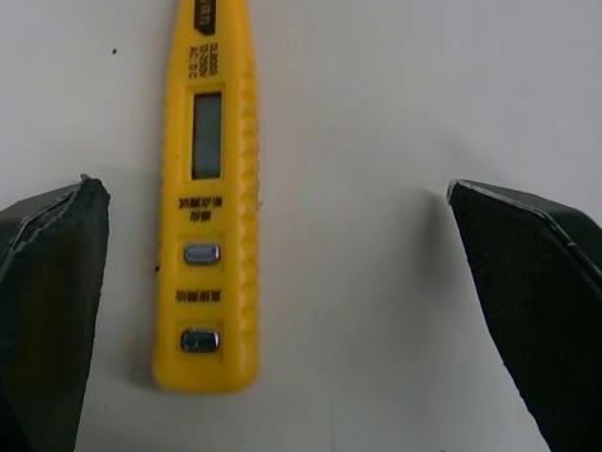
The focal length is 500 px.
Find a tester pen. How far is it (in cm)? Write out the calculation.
Position in the image: (208, 142)
Edge pixels: (165, 133), (257, 133)
Size in the image = 257 - 165 = 92 px
Actual size ~ 1.8 cm
Depth = focal length * actual size / size in the image = 500 * 1.8 / 92 = 9.8 cm
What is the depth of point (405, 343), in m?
0.098
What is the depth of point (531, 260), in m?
0.074
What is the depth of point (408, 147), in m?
0.109
